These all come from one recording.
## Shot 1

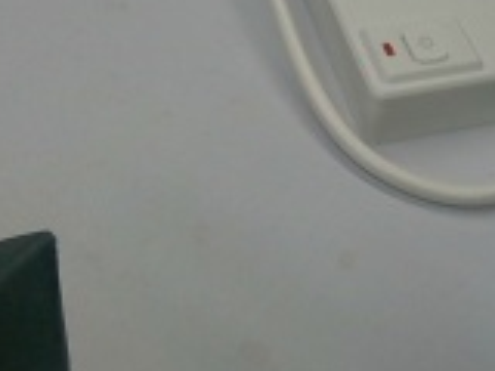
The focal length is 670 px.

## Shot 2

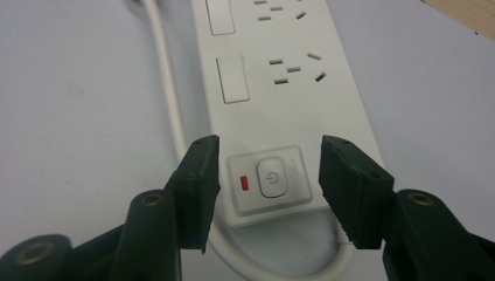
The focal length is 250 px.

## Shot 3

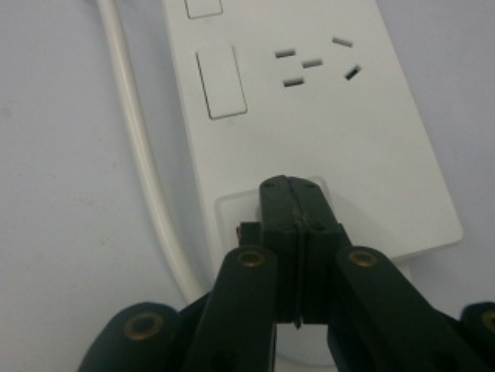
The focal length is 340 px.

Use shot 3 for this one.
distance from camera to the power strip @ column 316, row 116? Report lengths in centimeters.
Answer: Measured from the camera, the power strip @ column 316, row 116 is 12.1 centimetres away.
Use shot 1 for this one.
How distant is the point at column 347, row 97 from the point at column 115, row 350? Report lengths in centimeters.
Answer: The Euclidean distance from the point at column 115, row 350 to the point at column 347, row 97 measures 12.2 centimetres.
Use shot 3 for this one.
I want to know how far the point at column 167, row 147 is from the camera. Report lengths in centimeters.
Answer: The point at column 167, row 147 has a depth from the camera of 14.4 centimetres.
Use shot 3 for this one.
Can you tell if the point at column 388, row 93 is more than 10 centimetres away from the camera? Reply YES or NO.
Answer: YES
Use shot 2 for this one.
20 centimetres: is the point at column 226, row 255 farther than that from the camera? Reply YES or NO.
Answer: NO
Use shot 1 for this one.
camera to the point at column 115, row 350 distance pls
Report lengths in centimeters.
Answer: The picture puts the point at column 115, row 350 at a depth of 19.7 centimetres.
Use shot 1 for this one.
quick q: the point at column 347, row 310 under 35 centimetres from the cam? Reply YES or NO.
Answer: YES
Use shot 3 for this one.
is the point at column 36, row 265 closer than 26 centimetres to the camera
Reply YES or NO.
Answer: YES
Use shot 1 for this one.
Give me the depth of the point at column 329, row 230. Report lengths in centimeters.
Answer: The point at column 329, row 230 has a depth from the camera of 22.1 centimetres.
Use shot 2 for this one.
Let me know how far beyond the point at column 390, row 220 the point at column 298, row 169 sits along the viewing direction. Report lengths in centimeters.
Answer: The depth gap between the point at column 390, row 220 and the farther point at column 298, row 169 is 5.7 centimetres.
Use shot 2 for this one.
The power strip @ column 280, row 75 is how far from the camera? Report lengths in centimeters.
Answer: The distance from the camera to the power strip @ column 280, row 75 is 14.2 centimetres.
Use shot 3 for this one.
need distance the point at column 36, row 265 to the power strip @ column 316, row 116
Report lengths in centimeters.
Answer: A string stretched from the point at column 36, row 265 to the power strip @ column 316, row 116 would measure 12.1 centimetres.
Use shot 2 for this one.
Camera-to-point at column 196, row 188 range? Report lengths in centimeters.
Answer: From the lens, the point at column 196, row 188 is about 7.0 centimetres away.
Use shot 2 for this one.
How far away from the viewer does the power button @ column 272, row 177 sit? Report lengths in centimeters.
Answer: The camera sees the power button @ column 272, row 177 at a depth of 12.3 centimetres.
